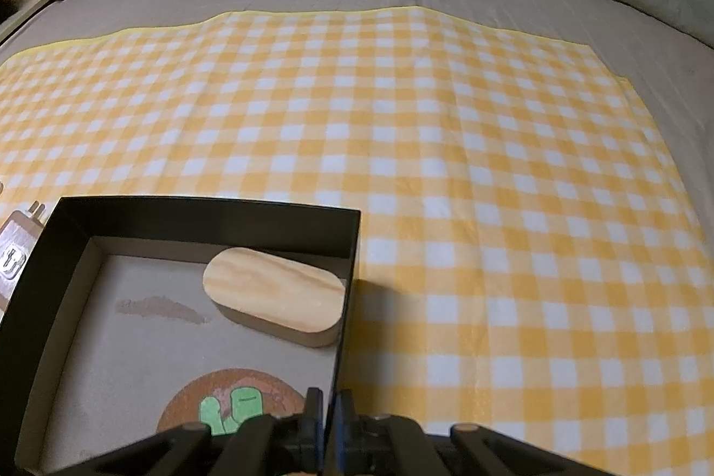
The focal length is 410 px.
Operator: If you stood where the camera is, facing the same way, which way, left or right, would you turn your head to look straight at the black box seen at column 60, row 348? Format: JSON
Robot: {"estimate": "left"}
Operator: Which way should I slide the picture under the crop box to centre the black box seen at column 60, row 348, right or left? Format: JSON
Robot: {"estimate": "right"}
